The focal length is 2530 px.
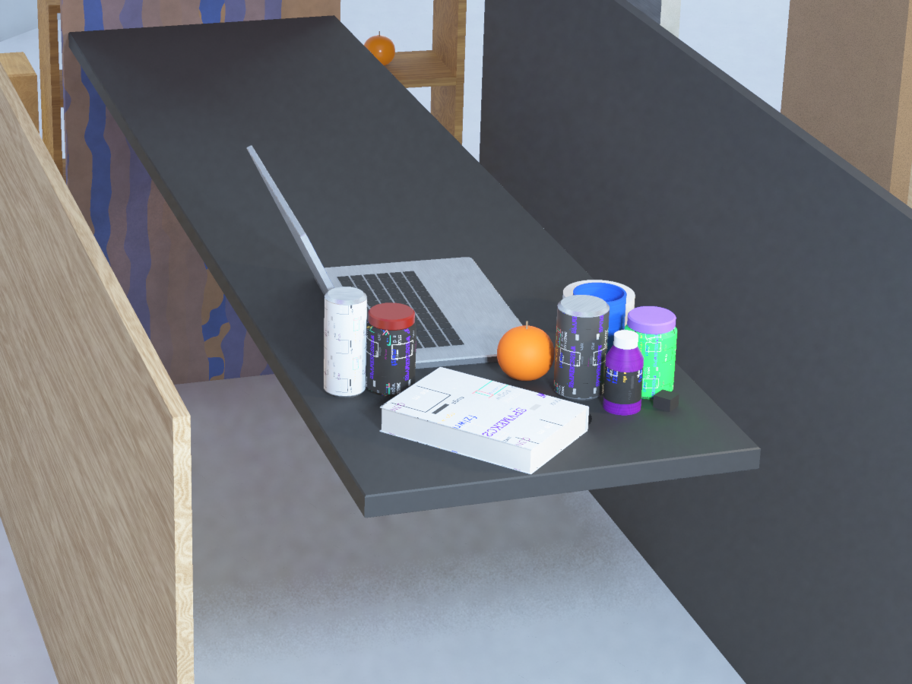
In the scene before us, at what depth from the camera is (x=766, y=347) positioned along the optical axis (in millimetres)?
3802

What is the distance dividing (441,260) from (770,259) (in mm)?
507

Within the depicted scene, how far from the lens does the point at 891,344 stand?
11.198 feet

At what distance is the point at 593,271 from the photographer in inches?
176.02

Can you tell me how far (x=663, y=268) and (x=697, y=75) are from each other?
365mm

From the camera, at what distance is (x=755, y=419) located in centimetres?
386.5

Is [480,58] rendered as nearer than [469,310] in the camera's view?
No

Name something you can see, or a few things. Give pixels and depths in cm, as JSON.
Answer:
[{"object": "block", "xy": [666, 400], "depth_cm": 319.6}, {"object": "laptop", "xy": [430, 287], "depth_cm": 352.3}]

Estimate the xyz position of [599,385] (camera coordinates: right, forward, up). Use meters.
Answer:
(0.182, 3.220, -0.056)

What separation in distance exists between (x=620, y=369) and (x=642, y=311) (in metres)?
0.101

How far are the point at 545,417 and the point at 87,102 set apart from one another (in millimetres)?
1865

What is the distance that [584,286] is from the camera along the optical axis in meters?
3.289

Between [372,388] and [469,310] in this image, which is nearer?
[372,388]

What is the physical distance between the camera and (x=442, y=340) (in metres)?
3.355

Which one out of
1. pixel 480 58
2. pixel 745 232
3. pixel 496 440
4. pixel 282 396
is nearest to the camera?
pixel 496 440

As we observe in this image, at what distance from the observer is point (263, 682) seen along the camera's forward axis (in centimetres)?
396.5

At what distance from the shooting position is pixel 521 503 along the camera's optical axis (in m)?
4.552

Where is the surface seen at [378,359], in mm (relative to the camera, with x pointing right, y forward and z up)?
(-97, 3193, -22)
